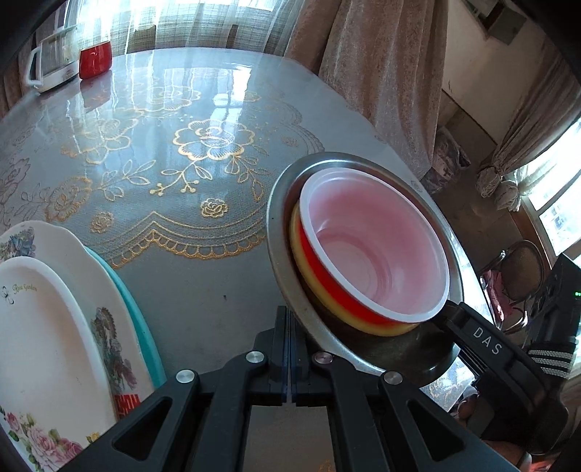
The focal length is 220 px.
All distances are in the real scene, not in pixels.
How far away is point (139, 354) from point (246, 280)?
0.287 ft

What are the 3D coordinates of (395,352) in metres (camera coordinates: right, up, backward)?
(0.066, -0.061, -0.116)

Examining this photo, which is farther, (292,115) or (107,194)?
(292,115)

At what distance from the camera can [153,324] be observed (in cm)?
11.2

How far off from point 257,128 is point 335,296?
0.769 feet

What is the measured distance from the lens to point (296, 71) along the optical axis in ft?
1.531

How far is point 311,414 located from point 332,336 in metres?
0.074

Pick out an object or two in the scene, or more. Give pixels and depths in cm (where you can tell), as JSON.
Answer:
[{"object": "red cup", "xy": [95, 60]}, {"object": "white jug", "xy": [55, 58]}, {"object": "round table", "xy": [203, 283], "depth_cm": 13.7}, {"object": "red bowl", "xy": [378, 247], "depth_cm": 16.4}, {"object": "yellow bowl", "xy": [367, 323], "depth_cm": 10.5}, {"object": "steel bowl", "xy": [287, 261], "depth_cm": 9.9}]

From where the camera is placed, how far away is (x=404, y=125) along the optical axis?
3.000ft

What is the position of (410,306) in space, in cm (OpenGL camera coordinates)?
(8.3, -3.7, -13.3)

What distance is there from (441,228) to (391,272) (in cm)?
7.2

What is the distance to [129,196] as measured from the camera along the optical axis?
0.145 m

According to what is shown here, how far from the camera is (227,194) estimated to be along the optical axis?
0.586ft

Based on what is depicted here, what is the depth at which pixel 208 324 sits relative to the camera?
12.6 centimetres

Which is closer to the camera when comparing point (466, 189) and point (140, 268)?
point (140, 268)

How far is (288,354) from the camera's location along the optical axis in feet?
0.277

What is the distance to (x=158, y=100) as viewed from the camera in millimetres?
223

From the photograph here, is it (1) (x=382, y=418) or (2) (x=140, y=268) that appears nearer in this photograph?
(1) (x=382, y=418)
